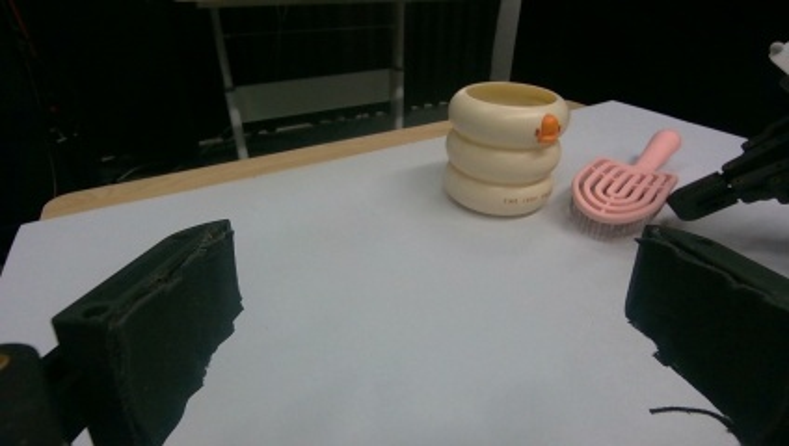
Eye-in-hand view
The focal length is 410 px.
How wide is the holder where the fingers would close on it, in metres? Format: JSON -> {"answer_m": 0.098}
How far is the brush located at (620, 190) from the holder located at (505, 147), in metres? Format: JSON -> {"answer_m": 0.115}
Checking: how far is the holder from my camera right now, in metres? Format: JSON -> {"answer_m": 0.329}
